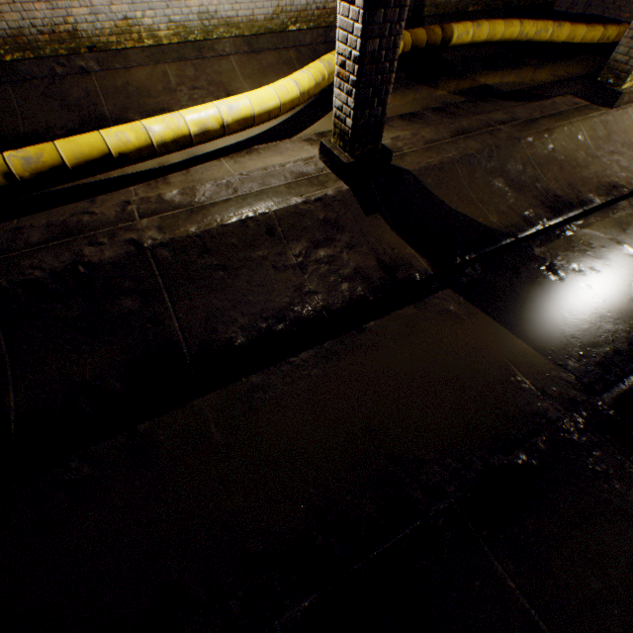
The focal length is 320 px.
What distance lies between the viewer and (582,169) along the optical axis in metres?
4.53

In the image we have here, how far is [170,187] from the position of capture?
3988mm

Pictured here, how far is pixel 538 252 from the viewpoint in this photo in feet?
12.2

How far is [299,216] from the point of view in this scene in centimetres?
338

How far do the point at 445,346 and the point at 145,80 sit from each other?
6.88m

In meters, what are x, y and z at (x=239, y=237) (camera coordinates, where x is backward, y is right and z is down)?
(-3.18, -0.77, -0.79)

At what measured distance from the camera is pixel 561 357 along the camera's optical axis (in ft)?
9.47

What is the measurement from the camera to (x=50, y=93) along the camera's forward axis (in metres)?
5.30

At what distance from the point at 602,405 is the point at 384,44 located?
3.55m

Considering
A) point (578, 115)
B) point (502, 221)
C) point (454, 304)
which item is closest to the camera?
point (454, 304)

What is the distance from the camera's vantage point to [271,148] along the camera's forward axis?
4781mm

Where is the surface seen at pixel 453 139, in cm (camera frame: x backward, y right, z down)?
(-435, 188, -243)

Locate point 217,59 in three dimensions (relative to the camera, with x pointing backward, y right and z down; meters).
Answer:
(-6.18, -1.94, -5.01)

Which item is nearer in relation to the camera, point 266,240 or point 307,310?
point 307,310

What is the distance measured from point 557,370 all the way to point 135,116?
6.94m

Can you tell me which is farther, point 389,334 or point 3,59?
point 3,59

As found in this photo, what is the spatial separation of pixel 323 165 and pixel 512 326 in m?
2.78

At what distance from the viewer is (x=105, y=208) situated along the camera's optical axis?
326cm

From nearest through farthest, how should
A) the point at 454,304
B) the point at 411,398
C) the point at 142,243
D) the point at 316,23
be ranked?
the point at 411,398 → the point at 142,243 → the point at 454,304 → the point at 316,23

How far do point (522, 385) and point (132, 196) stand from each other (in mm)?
4662

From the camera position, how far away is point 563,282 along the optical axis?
345cm

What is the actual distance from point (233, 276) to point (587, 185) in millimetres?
4932

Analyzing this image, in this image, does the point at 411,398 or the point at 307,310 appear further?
the point at 307,310
